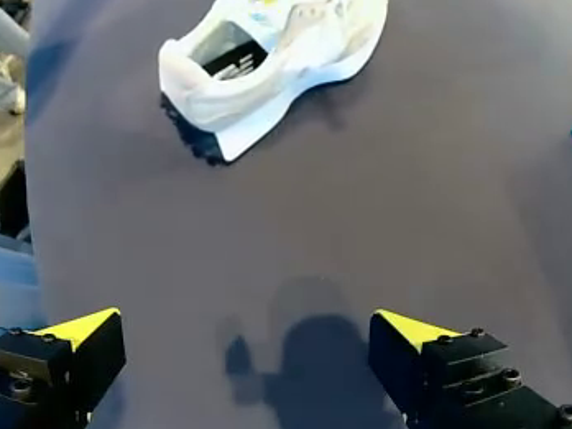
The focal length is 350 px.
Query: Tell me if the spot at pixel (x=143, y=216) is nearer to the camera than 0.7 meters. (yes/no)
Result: Yes
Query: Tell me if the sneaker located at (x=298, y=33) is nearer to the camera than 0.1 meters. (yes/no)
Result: No
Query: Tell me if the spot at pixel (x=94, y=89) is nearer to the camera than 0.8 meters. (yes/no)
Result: Yes
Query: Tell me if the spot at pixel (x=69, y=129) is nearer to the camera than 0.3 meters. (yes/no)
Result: No
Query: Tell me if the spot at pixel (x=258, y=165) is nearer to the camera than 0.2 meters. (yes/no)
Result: No
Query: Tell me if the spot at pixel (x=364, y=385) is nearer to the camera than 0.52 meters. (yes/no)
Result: Yes
